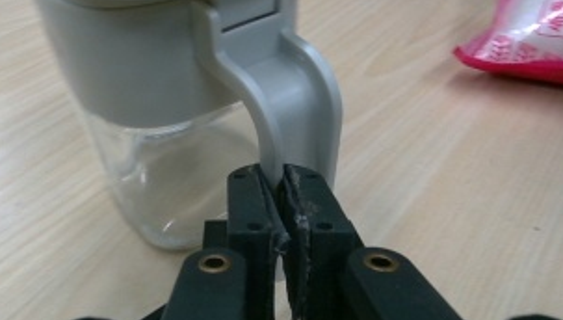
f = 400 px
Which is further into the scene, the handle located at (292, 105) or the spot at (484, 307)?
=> The spot at (484, 307)
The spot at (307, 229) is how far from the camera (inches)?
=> 3 inches
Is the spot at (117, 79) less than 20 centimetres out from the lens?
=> Yes
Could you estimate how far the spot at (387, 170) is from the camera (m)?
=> 0.20 metres
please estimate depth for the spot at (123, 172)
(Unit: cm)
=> 18 centimetres
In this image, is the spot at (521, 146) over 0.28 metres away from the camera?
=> No
